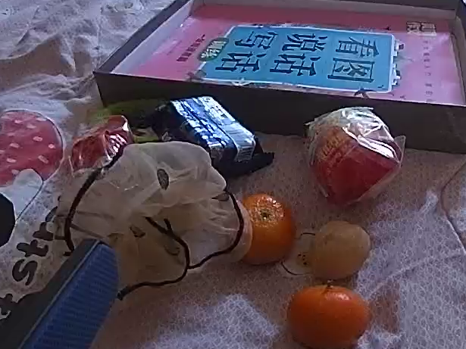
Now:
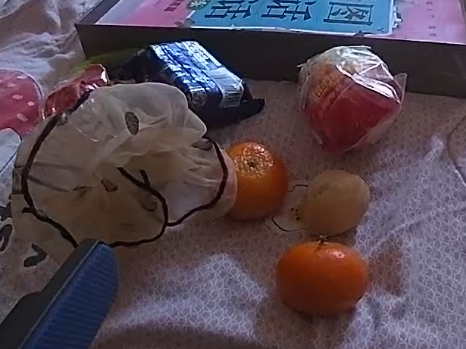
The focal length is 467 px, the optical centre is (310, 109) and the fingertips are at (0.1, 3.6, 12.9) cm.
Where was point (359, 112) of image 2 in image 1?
[362, 171]
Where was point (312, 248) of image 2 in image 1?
[319, 291]
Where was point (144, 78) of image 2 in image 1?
[165, 132]
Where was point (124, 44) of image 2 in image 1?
[140, 94]
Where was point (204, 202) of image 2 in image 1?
[222, 248]
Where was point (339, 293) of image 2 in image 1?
[343, 331]
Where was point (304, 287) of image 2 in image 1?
[311, 325]
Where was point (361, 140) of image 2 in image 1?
[363, 195]
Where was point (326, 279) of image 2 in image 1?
[331, 318]
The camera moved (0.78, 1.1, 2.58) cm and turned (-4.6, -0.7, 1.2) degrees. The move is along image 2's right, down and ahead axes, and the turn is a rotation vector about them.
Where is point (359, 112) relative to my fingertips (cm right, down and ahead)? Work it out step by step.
Same point in image 1: (362, 171)
Lens distortion: too large to triangulate
Depth by eye: about 22.3 cm
Right of the camera = (x - centre x) * depth / focal length = (359 - 310) * 22.3 / 467 = 2.3 cm
Down from the camera = (y - centre y) * depth / focal length = (112 - 109) * 22.3 / 467 = 0.1 cm
Offset = (right, down, depth) - fingertips = (2.3, 0.1, 22.3) - (0.1, 3.6, 12.9) = (2.2, -3.5, 9.4) cm
Is that point where the fingertips would close? no
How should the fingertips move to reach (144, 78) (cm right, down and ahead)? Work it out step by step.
Same point in image 1: (165, 132)
Lens distortion: too large to triangulate
Depth by eye: about 24.9 cm
Right of the camera: about -9.3 cm
Down from the camera: about -1.7 cm
Offset = (right, down, depth) - fingertips = (-9.3, -1.7, 24.9) - (0.1, 3.6, 12.9) = (-9.4, -5.3, 12.0) cm
Is that point where the fingertips would close? no
